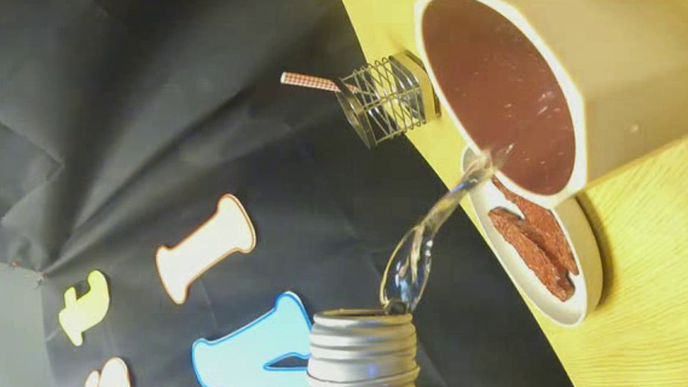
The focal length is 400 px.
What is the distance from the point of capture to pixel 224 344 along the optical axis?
0.693 m

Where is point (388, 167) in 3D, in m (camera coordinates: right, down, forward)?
(0.083, -0.059, 0.753)

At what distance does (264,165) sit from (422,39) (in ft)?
2.664

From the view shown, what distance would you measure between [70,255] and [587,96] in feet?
4.601

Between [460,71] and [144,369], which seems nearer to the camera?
[460,71]

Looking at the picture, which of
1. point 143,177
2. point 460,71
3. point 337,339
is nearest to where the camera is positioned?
point 337,339

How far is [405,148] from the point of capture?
766mm

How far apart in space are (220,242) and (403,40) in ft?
2.018

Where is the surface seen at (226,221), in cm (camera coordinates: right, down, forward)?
(-25.8, 6.2, 85.3)

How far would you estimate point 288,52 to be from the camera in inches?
32.59

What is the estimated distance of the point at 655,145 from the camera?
0.224 feet

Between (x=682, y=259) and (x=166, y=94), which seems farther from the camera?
(x=166, y=94)

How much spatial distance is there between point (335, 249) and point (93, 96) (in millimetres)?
736

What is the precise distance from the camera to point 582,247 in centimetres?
20.9

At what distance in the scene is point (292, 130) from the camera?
91.9cm

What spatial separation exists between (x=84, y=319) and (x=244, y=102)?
851 mm

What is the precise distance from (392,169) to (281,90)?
1.172 feet

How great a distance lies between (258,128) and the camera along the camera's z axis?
92.8 cm

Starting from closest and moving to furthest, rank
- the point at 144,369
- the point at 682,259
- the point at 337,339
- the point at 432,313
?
the point at 337,339, the point at 682,259, the point at 432,313, the point at 144,369

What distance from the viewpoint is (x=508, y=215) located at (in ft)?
1.123

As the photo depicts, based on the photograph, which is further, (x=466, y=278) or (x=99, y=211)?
(x=99, y=211)

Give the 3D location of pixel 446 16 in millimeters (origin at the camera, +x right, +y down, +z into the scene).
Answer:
(25, -56, 93)

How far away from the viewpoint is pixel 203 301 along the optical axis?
0.772 metres
